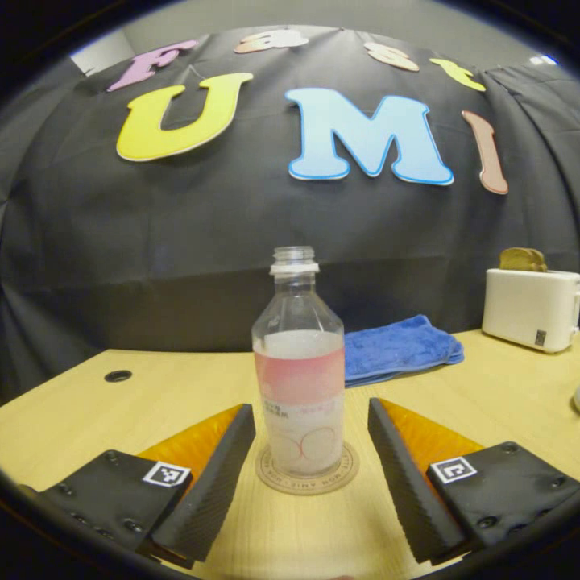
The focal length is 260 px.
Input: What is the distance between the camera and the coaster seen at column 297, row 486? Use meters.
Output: Its depth is about 0.167 m.
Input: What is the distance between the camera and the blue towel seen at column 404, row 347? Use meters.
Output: Its depth is about 0.425 m.
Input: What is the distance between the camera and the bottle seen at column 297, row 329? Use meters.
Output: Its depth is about 0.152 m.
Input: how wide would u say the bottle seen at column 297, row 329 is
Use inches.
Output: Best guess: 2.3 in.
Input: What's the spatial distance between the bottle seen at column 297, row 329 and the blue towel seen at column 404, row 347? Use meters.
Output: Straight line: 0.339 m.
